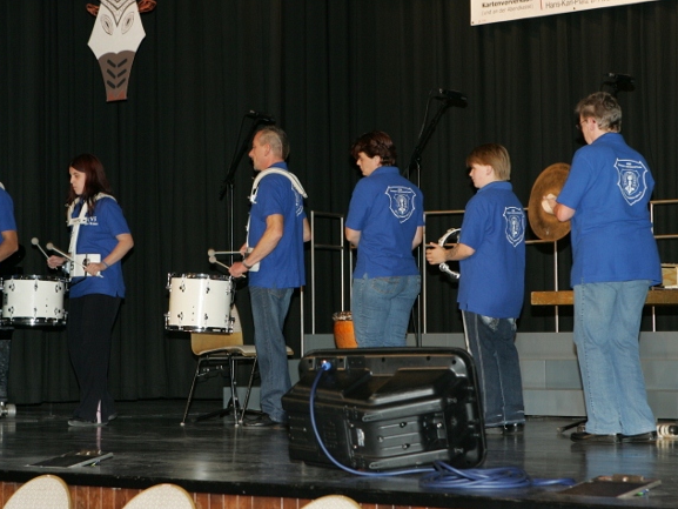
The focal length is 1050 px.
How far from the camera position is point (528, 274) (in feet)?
28.0

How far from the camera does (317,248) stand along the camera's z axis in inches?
350

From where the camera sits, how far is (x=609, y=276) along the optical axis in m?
4.86

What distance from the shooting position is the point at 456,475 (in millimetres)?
3589

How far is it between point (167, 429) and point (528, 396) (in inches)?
92.9

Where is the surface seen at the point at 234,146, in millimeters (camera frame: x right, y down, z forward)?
(-891, -921, 8900)

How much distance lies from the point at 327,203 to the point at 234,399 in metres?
2.87

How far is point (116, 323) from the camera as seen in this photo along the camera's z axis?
346 inches

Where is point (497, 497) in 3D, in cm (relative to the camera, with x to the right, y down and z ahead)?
(50, 76, 330)

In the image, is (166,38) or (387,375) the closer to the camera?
(387,375)

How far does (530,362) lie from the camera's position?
713 cm

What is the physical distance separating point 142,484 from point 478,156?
2.71 meters

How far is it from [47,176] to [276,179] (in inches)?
138

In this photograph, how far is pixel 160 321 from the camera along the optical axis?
8.87m

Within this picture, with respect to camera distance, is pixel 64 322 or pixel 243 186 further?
pixel 243 186

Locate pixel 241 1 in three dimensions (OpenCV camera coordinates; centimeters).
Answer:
(-84, -217, 895)

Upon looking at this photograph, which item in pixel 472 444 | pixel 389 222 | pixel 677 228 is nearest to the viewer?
pixel 472 444

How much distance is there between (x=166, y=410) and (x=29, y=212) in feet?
6.94

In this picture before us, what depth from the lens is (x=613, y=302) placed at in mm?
4918

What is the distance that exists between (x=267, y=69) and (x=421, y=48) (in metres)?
1.34

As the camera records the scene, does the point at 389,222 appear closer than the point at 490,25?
Yes

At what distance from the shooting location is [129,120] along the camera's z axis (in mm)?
9006

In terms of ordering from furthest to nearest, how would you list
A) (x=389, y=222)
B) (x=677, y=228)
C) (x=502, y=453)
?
(x=677, y=228), (x=389, y=222), (x=502, y=453)
